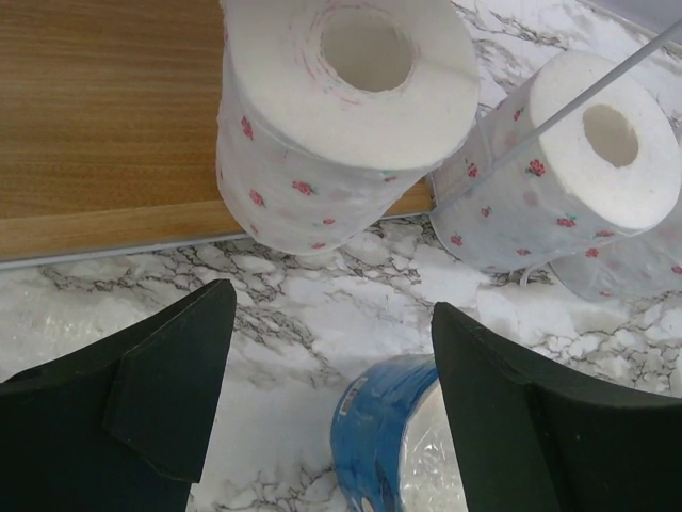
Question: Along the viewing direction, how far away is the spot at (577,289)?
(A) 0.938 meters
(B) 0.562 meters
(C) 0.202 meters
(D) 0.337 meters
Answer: (D)

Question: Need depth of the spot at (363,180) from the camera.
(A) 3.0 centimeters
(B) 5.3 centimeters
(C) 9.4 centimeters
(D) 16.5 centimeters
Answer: (D)

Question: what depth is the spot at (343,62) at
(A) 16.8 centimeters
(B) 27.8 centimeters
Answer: (A)

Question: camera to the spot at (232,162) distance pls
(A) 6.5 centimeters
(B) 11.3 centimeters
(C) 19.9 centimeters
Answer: (C)

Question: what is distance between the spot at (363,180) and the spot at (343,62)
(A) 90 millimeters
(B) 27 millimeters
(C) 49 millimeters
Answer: (C)

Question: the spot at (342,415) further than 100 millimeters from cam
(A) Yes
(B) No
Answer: (A)

